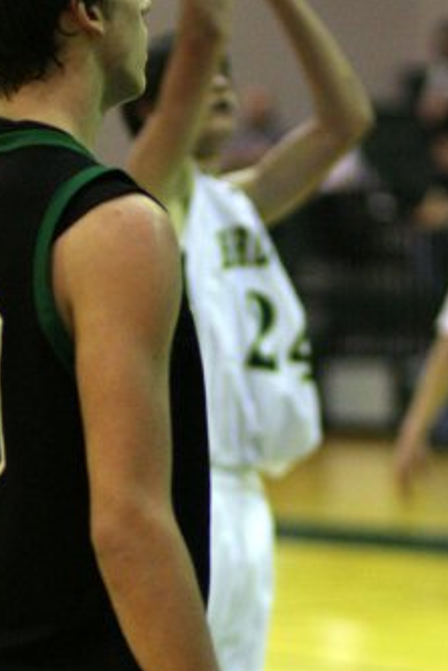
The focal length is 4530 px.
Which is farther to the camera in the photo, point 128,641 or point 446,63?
point 446,63

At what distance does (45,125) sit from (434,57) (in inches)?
1350

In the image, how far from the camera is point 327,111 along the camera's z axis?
28.8ft

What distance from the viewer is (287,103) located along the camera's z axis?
39.3 m

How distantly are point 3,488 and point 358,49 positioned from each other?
35743 millimetres

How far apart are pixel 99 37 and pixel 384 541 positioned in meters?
19.8

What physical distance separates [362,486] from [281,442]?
2040 centimetres

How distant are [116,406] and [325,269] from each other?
3237cm

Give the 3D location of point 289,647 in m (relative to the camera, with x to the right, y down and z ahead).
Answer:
(0.26, 1.25, 18.08)

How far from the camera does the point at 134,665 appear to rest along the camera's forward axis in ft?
14.8

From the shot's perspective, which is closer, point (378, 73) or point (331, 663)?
point (331, 663)

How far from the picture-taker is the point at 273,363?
28.5 feet

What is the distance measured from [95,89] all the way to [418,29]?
119 feet

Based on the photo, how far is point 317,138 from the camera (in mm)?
8875

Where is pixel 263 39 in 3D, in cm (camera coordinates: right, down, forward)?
(33, -253, 3869)

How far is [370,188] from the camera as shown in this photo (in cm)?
3658

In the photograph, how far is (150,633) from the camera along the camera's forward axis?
4.27m

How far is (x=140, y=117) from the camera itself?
8656 millimetres

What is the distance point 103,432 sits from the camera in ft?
14.1

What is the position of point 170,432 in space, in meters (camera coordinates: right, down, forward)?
(-0.05, 0.09, 4.40)

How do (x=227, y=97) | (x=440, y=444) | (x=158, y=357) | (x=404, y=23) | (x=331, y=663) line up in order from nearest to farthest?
1. (x=158, y=357)
2. (x=227, y=97)
3. (x=331, y=663)
4. (x=440, y=444)
5. (x=404, y=23)

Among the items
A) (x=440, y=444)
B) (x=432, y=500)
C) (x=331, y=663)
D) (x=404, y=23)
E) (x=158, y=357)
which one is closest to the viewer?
(x=158, y=357)
